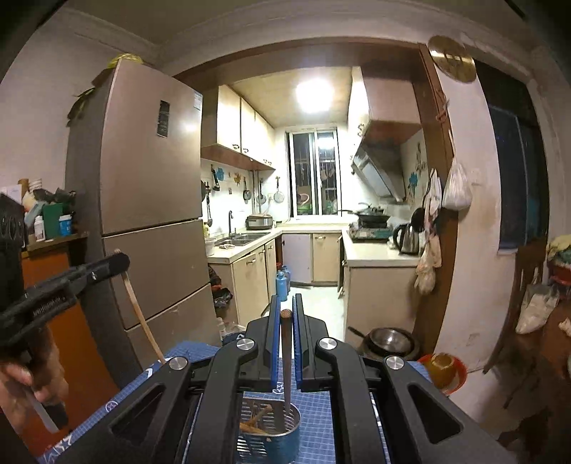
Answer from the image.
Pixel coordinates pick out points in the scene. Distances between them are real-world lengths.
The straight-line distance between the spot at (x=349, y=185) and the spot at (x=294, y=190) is 83 cm.
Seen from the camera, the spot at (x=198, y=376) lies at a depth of 7 cm.
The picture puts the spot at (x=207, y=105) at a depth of 152 cm.
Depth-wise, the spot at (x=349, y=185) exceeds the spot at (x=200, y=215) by 201 cm.
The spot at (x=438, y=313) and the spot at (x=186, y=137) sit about 165 cm from each other.
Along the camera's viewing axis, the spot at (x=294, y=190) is 333 cm out.
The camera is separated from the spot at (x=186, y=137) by 88 cm.
